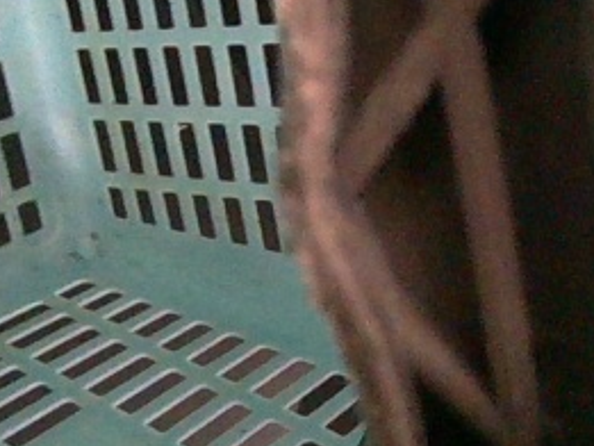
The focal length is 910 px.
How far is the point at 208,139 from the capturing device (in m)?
0.32

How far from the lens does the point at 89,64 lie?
0.34 meters

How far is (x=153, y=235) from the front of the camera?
355 millimetres

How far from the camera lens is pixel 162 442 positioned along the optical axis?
279mm

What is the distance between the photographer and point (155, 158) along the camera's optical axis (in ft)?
1.11

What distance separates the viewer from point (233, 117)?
1.022 ft

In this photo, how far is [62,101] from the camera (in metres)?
0.35

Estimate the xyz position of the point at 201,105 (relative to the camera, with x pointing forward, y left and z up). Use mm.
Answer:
(318, 32, 41)

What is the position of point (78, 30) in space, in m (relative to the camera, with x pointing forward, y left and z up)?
(0.335, 0.078, 0.070)

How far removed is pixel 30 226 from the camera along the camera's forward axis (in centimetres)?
35.2

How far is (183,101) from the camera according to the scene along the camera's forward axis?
32.2 centimetres

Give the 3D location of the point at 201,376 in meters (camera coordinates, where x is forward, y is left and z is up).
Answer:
(0.306, 0.031, -0.050)
